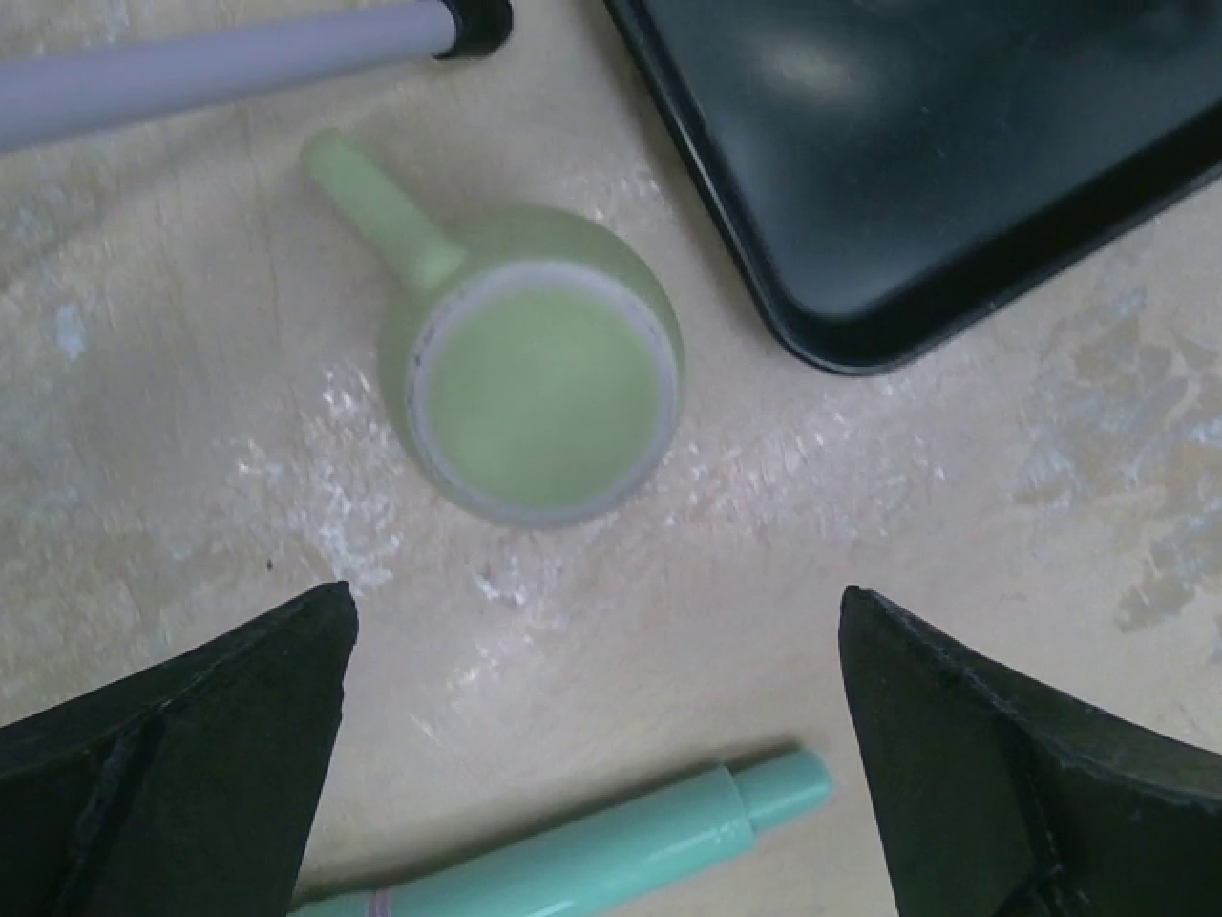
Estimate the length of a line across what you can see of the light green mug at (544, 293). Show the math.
Physical span ≈ 6.0 cm
Edge pixels: (381, 350), (641, 260)
Span in pixels = √((641 - 381)² + (350 - 260)²) = 275 px
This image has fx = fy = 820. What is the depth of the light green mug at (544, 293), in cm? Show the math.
Distance from the camera = focal length × physical span / span in pixels = 820 × 6.0 / 275 = 17.9 cm
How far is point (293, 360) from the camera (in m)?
0.256
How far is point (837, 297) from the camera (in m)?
0.280
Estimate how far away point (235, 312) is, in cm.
24.9
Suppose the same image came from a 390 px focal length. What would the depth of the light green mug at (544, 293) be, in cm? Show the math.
Distance from the camera = focal length × physical span / span in pixels = 390 × 6.0 / 275 = 8.5 cm
